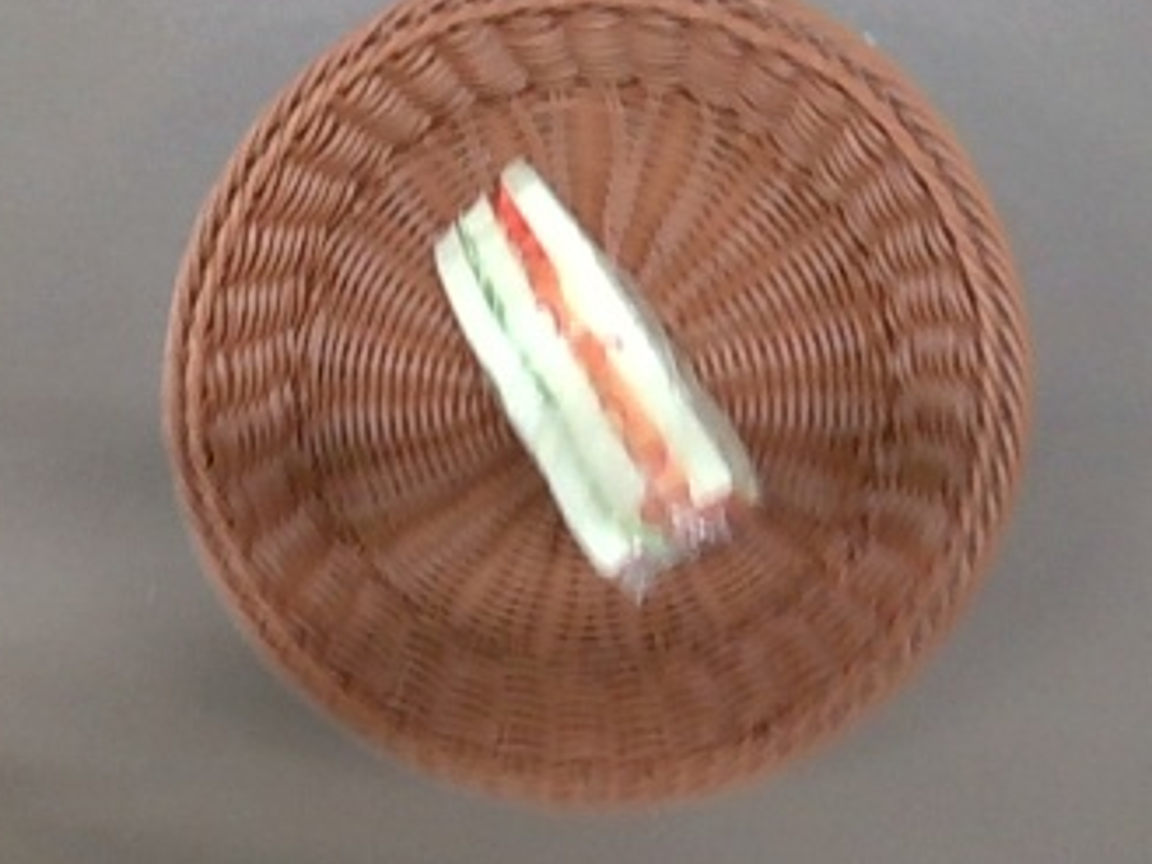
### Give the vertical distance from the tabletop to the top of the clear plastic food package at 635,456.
12.5 centimetres

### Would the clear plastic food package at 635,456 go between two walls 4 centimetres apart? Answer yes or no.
No

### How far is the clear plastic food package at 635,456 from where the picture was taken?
40.3 centimetres

